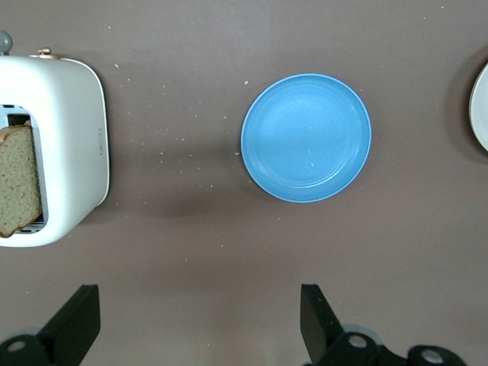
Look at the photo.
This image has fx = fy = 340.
Which one, the white toaster or the bread slice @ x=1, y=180, is closer to the gripper's fingertips?
a: the bread slice
b: the white toaster
Answer: a
Would the fingertips stop short of being level with the blue plate @ x=306, y=128 if the gripper moved 260 mm the way it points?
a: Yes
b: No
Answer: a
choose one, left or right: which side of the white toaster is the blue plate @ x=306, y=128 on in the picture?
a: right
b: left
Answer: a
